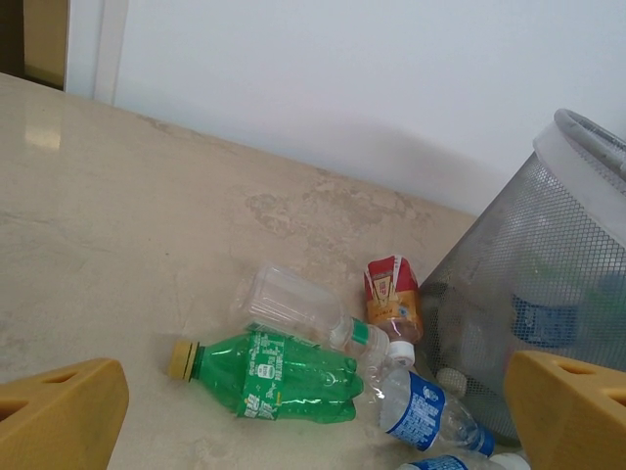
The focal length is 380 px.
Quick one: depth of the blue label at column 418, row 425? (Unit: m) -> In this image, the depth of the blue label at column 418, row 425 is roughly 0.339 metres.
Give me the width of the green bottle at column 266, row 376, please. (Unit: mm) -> The green bottle at column 266, row 376 measures 69 millimetres across.
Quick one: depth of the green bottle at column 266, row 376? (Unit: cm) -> Measured from the camera, the green bottle at column 266, row 376 is 30.4 centimetres away.
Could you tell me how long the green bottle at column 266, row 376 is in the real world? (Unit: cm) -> In real life, the green bottle at column 266, row 376 is about 15.8 centimetres long.
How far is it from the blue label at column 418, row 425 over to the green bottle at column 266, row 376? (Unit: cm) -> The real-world distance between the blue label at column 418, row 425 and the green bottle at column 266, row 376 is approximately 14.8 centimetres.
